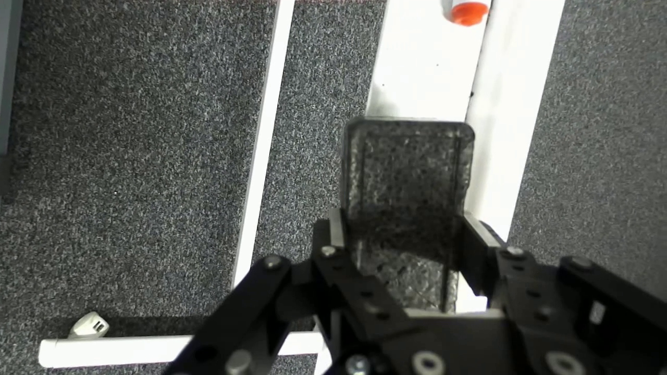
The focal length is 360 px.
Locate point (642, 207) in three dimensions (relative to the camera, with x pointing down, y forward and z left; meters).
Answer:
(0.090, 1.601, -1.409)

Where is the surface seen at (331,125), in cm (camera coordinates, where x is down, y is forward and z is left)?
(-17.2, 100.1, -0.9)

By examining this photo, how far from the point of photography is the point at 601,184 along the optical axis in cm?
147.9

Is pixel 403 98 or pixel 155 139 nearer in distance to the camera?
pixel 403 98

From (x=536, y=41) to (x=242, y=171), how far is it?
810mm

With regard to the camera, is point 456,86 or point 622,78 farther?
point 622,78

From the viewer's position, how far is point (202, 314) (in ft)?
3.111

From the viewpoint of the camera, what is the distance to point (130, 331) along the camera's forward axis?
0.887 metres

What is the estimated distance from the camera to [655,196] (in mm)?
1629

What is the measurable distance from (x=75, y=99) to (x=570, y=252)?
5.779ft

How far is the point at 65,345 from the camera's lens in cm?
76.0

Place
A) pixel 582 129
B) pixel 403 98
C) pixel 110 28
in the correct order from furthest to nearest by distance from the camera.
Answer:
pixel 582 129 → pixel 110 28 → pixel 403 98

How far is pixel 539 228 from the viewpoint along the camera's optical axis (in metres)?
1.387

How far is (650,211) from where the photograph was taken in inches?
64.20

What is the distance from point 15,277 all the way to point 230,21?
2.474ft

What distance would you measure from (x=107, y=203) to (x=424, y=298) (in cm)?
86.7

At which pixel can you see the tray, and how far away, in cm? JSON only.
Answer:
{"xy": [410, 180], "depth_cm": 15.2}

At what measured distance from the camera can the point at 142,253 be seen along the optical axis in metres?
0.870
